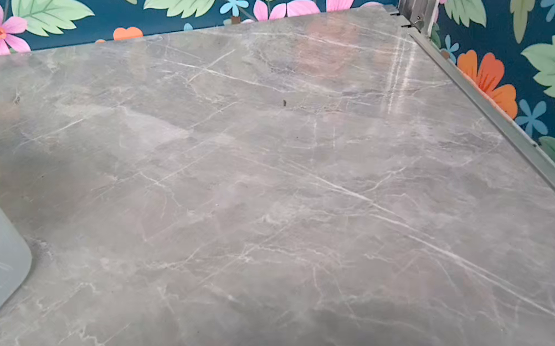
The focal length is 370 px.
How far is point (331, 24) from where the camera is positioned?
16.52 inches

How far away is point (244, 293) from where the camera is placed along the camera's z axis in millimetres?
197

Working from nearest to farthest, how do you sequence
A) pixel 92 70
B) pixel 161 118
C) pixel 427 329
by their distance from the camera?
1. pixel 427 329
2. pixel 161 118
3. pixel 92 70

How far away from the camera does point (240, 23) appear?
42.2cm

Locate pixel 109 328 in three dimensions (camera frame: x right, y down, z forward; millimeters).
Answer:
(-86, 75, 181)

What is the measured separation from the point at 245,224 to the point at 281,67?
0.577 feet

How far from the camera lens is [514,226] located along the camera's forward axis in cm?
23.5

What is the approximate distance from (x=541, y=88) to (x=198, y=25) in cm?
33.0

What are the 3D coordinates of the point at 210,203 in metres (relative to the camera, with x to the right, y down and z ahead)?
(-0.044, 0.019, 0.239)

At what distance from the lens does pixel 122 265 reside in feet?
0.675

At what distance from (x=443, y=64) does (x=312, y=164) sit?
186mm

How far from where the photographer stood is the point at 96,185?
9.76 inches

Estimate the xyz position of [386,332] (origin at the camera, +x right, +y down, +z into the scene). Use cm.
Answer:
(5.4, 7.4, 18.6)

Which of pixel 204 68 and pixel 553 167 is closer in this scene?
pixel 553 167

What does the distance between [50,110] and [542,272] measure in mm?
365

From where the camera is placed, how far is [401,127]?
29.8 cm

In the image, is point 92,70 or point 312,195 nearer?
point 312,195

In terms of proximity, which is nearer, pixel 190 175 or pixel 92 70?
pixel 190 175

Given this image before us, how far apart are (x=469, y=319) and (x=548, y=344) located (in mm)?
35

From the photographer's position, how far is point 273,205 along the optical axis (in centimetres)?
24.0

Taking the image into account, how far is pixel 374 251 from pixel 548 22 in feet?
0.825

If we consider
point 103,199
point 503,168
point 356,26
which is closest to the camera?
point 103,199

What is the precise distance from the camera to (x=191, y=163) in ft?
0.867
